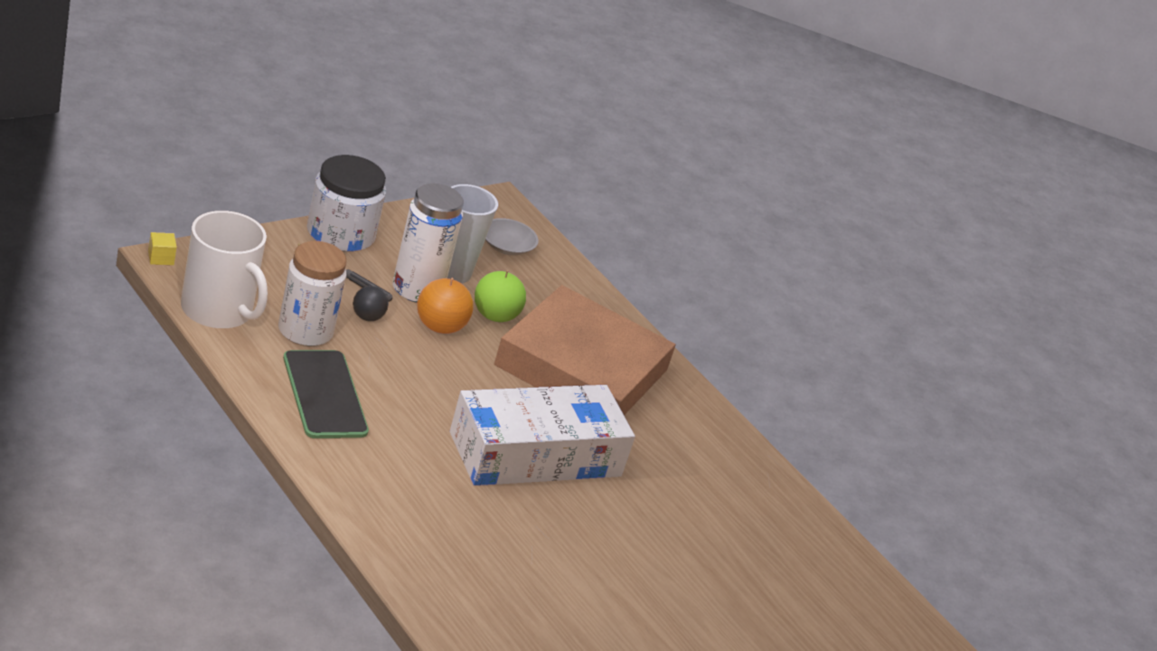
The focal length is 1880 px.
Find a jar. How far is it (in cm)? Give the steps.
Location: (313, 293)
Edges: (302, 345), (323, 241)
Size in the image = sqrt((323 - 302)^2 + (345 - 241)^2) = 106 px
Real size: about 12.3 cm
Depth = focal length * real size / size in the image = 1880 * 12.3 / 106 = 218.2 cm
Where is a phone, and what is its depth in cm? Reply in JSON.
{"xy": [324, 394], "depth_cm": 211.5}
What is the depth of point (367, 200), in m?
2.32
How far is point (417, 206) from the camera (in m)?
2.24
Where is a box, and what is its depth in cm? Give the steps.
Location: (540, 434)
Edges: (453, 439), (630, 428)
Size in the image = sqrt((630 - 453)^2 + (439 - 428)^2) = 177 px
Real size: about 19.8 cm
Depth = focal length * real size / size in the image = 1880 * 19.8 / 177 = 210.3 cm
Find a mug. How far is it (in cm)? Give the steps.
Location: (224, 270)
Edges: (219, 327), (236, 213)
Size in the image = sqrt((236 - 219)^2 + (327 - 213)^2) = 115 px
Real size: about 13.5 cm
Depth = focal length * real size / size in the image = 1880 * 13.5 / 115 = 220.7 cm
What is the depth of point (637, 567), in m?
2.02
